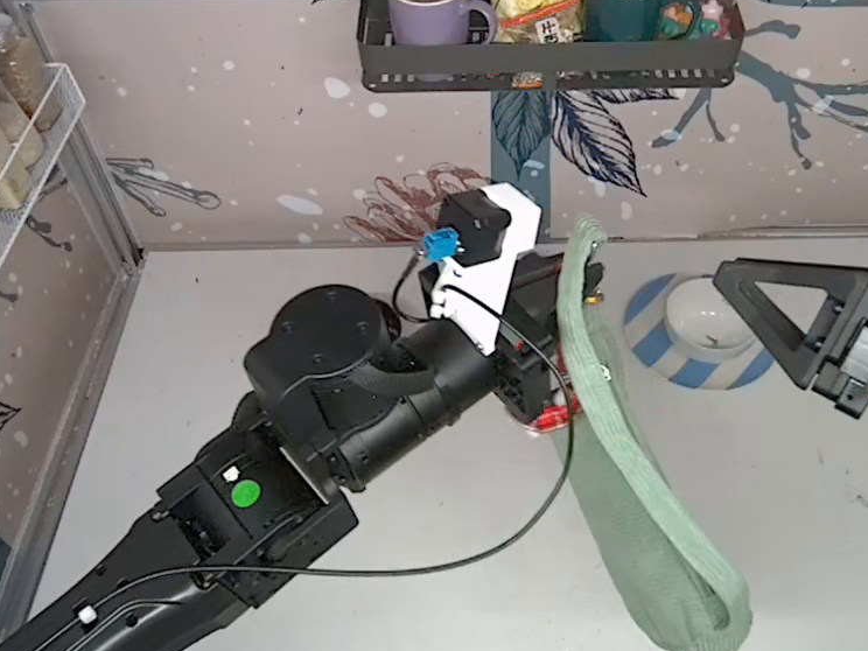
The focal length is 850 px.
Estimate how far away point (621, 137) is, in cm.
118.7
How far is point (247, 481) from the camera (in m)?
0.451
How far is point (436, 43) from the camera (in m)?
0.851
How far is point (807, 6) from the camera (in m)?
1.025
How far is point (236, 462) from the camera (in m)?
0.459
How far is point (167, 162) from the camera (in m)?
1.175
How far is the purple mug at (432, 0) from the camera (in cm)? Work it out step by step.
Physical size ≈ 8.8 cm
Opposite edges: (387, 0), (477, 0)
Apparent size = 477 − 387 = 90 px
Depth = focal length × physical size ÷ apparent size = 850 × 8.8 ÷ 90 = 83.1 cm
